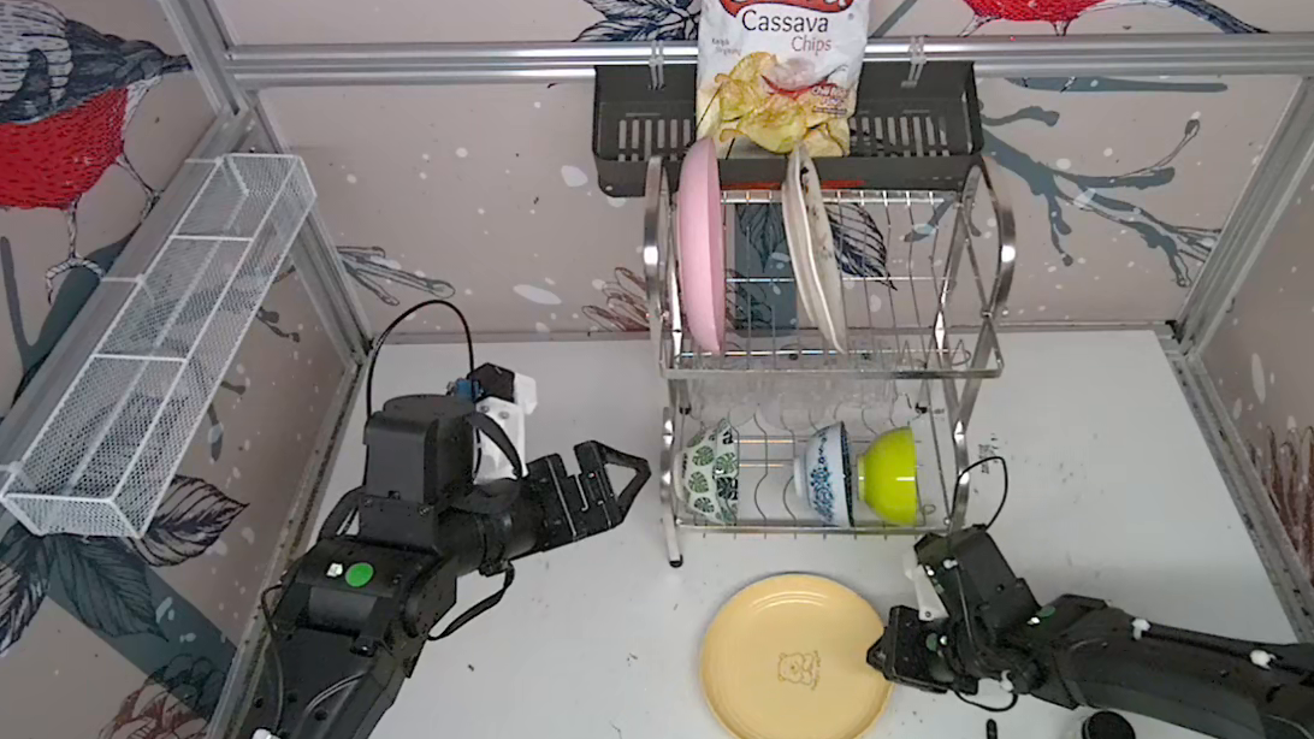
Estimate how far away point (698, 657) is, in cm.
93.9
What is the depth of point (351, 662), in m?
0.472
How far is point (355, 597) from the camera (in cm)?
49.4
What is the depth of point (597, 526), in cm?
64.1
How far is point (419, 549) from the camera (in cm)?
54.4
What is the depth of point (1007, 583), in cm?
72.6
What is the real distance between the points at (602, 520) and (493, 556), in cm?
7.9
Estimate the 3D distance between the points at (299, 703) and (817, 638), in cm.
58.6
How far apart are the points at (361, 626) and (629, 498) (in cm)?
22.6
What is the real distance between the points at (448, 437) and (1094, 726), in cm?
61.1
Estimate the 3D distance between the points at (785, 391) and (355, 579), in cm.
63.4
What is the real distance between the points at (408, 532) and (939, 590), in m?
0.443
